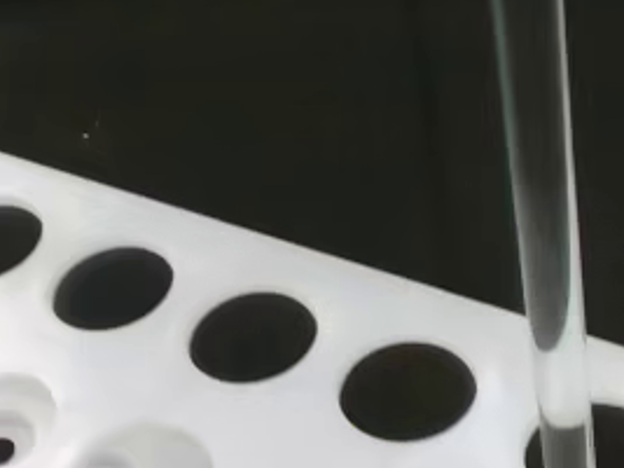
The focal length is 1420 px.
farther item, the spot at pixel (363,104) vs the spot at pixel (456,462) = spot at pixel (363,104)
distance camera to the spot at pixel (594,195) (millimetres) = 371
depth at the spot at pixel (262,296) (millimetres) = 242
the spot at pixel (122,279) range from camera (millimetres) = 303
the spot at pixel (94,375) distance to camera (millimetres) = 231
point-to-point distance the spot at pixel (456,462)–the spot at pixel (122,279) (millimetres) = 114
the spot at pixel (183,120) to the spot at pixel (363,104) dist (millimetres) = 52
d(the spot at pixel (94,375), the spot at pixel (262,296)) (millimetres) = 32
